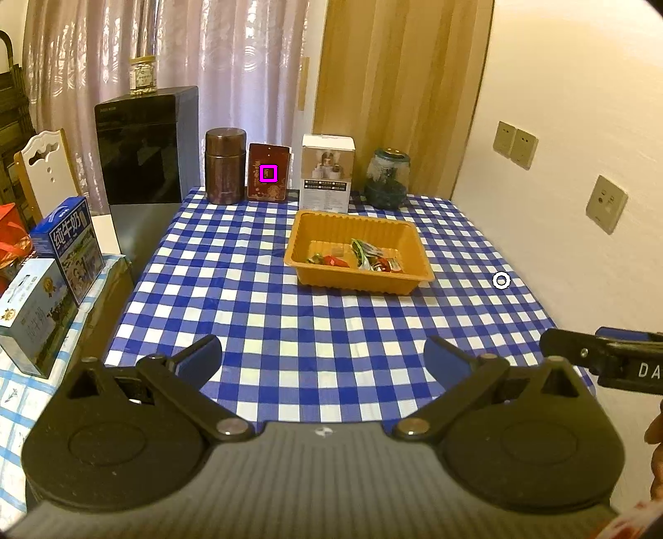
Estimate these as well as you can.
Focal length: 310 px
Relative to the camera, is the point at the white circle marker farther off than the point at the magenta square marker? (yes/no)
No.
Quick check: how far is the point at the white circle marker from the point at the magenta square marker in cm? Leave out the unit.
65.4
